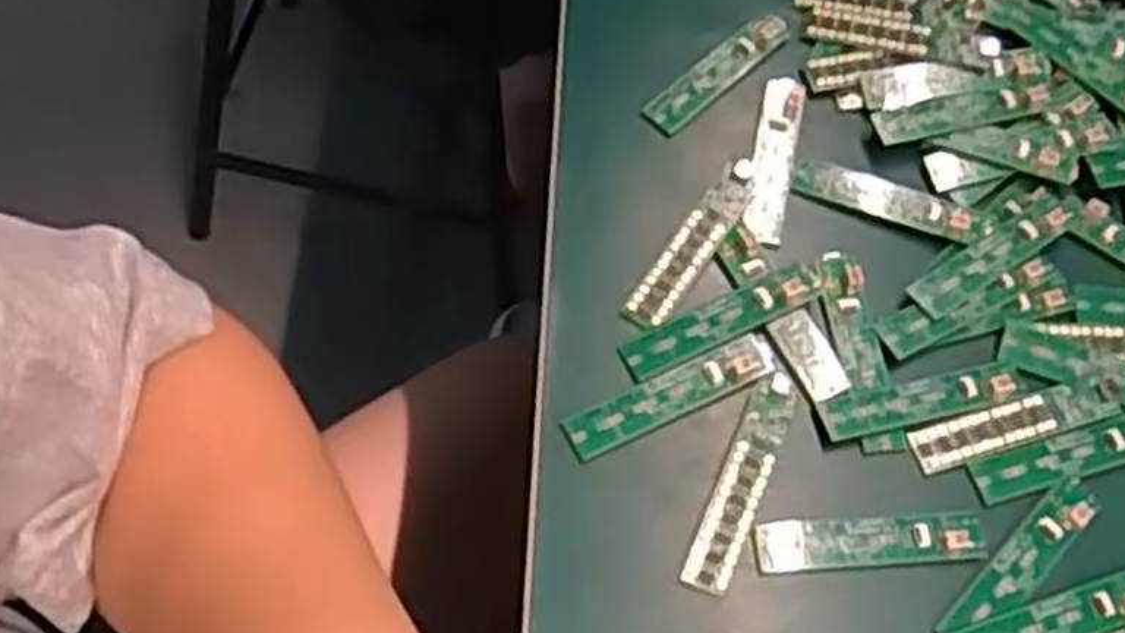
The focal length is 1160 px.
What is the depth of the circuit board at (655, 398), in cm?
43.1
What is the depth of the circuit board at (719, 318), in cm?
44.8
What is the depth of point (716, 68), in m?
0.51
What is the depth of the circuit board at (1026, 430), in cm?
44.1
